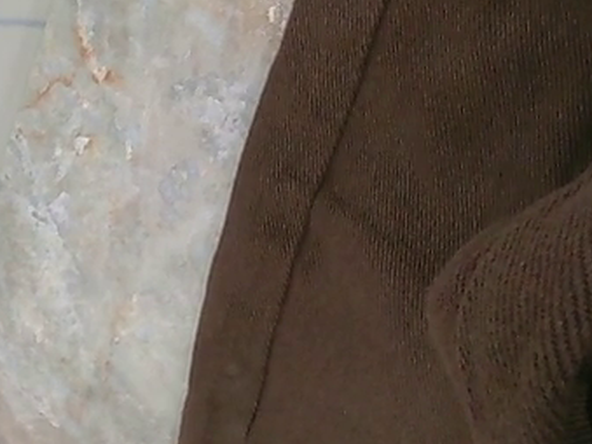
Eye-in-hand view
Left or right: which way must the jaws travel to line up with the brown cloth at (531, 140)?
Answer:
right
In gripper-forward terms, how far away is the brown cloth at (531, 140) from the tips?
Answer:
approx. 0.080 m
